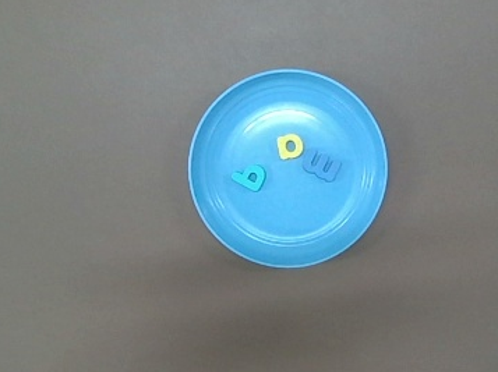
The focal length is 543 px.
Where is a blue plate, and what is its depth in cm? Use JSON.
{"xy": [237, 233], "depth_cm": 55.8}
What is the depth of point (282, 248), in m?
0.560
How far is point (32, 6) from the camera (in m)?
0.531
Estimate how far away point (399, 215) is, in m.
0.570
